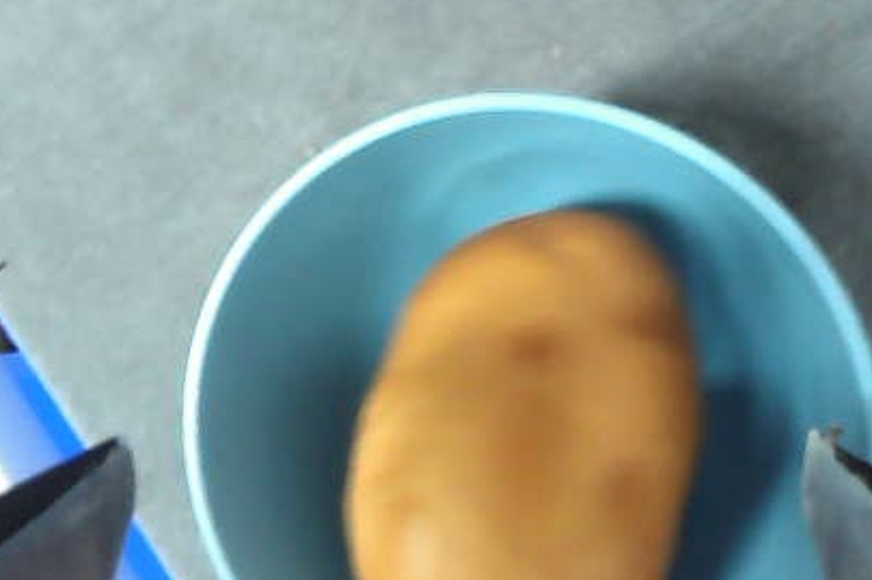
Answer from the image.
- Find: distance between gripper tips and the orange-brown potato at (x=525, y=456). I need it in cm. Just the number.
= 1.9
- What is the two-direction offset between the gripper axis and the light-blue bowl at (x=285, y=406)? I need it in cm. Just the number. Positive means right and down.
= [-3.9, 2.2]
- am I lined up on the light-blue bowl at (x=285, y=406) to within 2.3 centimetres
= no
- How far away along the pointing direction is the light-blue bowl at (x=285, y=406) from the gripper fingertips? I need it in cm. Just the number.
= 5.5
